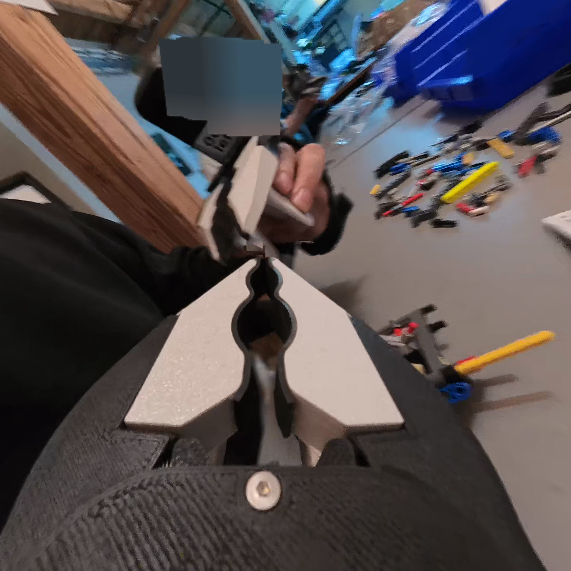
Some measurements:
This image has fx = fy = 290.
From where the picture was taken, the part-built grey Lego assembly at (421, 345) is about 7.5 inches away.
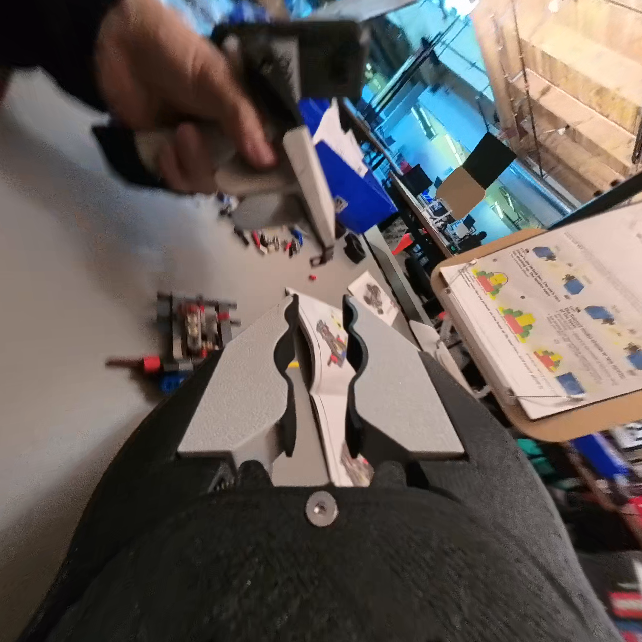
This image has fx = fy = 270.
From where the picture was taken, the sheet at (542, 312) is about 17.4 inches away.
